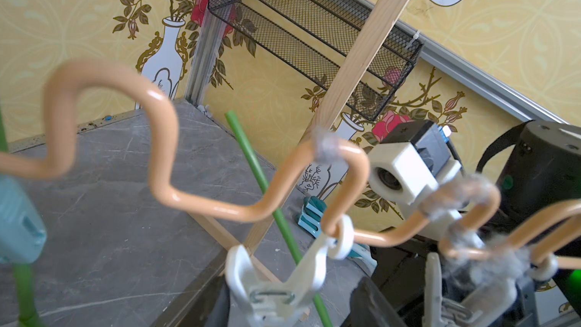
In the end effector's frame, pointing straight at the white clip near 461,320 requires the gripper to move down.
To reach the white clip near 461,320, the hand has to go right.
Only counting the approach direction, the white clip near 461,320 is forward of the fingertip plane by 1.9 cm.
